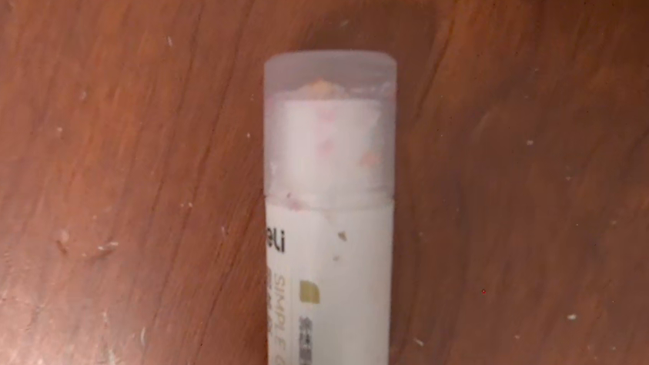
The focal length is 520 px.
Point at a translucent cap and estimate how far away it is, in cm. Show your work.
Pixel: (326, 91)
Opposite edges: (264, 128), (394, 128)
Apparent size = 394 − 264 = 130 px
Physical size ≈ 2.5 cm
Distance from the camera = focal length × physical size / apparent size = 520 × 2.5 / 130 = 10.0 cm
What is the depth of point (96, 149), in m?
0.114
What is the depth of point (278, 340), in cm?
10.5
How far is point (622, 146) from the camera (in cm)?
12.2
